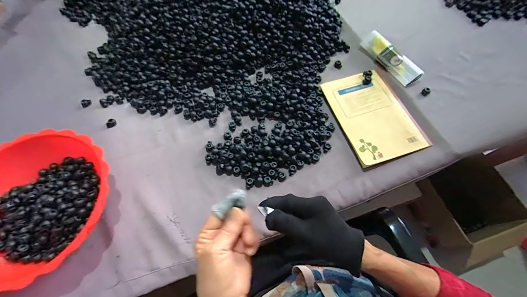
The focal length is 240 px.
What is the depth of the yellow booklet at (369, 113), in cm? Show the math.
Edge pixels: (352, 75), (397, 157)
Actual size ≈ 19.1 cm
Size in pixels = √((397 - 352)² + (157 - 75)²) = 94 px
Depth = focal length · actual size / size in pixels = 240 · 19.1 / 94 = 48.8 cm
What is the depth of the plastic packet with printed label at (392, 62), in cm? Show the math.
Edge pixels: (365, 36), (416, 80)
Actual size ≈ 14.8 cm
Size in pixels = √((416 - 365)² + (80 - 36)²) = 67 px
Depth = focal length · actual size / size in pixels = 240 · 14.8 / 67 = 53.0 cm
